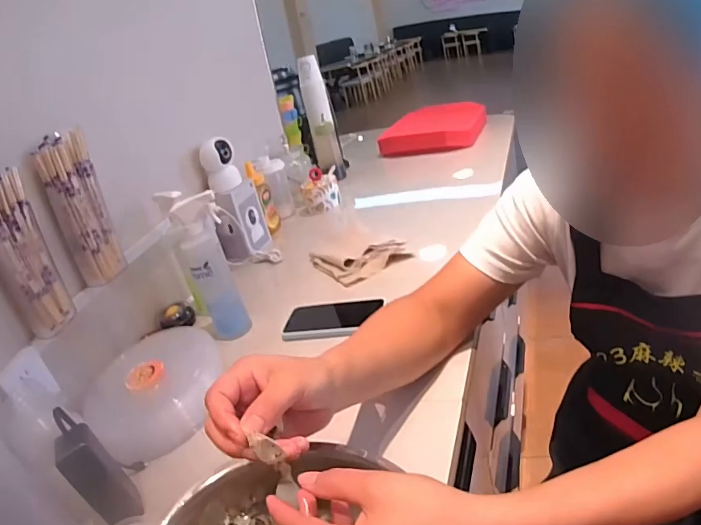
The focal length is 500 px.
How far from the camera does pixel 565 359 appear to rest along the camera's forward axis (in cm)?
188.4

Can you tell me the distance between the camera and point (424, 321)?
0.571 meters

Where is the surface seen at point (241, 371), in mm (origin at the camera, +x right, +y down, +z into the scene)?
(-87, 82, 372)

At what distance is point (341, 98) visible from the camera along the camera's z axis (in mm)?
7241

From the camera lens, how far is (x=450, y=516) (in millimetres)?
250

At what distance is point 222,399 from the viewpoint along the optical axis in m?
0.345

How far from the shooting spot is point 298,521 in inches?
10.65

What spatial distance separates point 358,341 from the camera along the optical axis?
0.487 m

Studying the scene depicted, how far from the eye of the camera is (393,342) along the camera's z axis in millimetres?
513

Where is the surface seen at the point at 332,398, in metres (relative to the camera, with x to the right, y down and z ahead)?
(-0.017, 0.114, 0.407)

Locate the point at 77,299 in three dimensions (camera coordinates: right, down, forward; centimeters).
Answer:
(-44.9, 4.3, 71.0)

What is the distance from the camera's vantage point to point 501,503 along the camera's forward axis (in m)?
0.256
